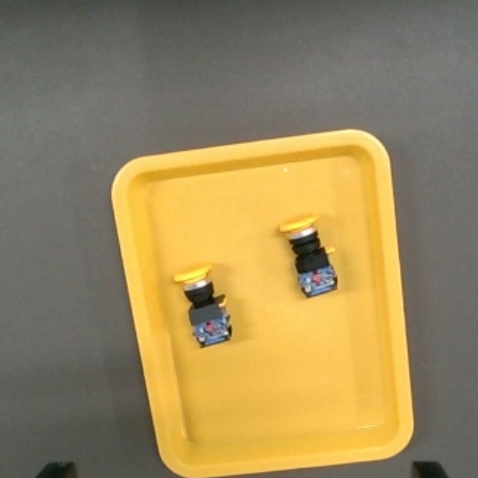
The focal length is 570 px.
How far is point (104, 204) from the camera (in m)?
0.575
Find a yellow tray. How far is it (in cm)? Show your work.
Pixel: (307, 386)
Opposite edges: (246, 144), (282, 468)
Size in the image = sqrt((282 - 246)^2 + (468 - 144)^2) = 326 px
Actual size ≈ 33.0 cm
Distance = focal length * actual size / size in the image = 570 * 33.0 / 326 = 57.7 cm
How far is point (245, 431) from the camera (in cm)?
61.4
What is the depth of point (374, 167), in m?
0.532
